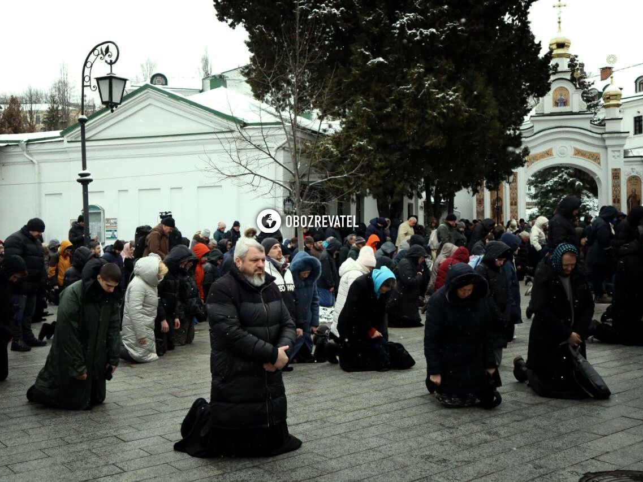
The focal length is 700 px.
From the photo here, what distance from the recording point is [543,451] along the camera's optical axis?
5877 millimetres

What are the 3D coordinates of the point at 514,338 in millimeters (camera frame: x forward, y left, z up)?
(11839, -3223, -1636)

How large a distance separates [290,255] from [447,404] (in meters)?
8.59

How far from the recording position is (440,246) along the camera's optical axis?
662 inches

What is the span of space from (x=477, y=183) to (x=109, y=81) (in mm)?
17169

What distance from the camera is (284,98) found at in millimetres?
21935

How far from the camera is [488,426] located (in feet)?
21.8

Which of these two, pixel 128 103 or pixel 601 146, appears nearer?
pixel 128 103

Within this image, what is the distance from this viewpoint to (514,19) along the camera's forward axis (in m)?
26.1

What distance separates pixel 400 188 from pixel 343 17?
6268 millimetres

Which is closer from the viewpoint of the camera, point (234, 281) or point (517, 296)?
point (234, 281)

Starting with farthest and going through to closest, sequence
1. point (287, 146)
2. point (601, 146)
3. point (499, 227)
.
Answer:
point (601, 146) > point (287, 146) > point (499, 227)

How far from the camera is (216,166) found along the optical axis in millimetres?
25041

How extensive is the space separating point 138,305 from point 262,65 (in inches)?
686

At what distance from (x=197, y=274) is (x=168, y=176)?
40.1ft

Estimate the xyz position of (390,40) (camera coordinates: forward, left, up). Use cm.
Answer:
(2394, -234, 681)

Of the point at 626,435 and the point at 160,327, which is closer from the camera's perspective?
the point at 626,435

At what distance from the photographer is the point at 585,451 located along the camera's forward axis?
5.85 m

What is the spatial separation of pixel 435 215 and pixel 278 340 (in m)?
24.2

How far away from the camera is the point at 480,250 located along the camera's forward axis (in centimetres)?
1310

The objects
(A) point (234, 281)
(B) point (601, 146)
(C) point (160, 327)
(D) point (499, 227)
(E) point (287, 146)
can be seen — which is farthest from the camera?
(B) point (601, 146)

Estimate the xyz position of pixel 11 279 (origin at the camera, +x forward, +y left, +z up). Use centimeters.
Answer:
(882, 392, -49)

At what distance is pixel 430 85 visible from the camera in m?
22.8
